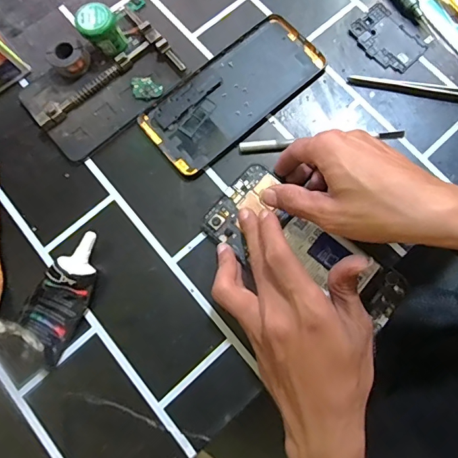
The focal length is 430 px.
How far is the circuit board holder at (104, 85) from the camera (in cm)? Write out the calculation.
Endpoints: (45, 132), (161, 34)
Actual size: about 13.3 cm
Apparent size = sqrt((161 - 45)^2 + (132 - 34)^2) = 152 px
Depth = focal length * actual size / apparent size = 430 * 13.3 / 152 = 37.6 cm
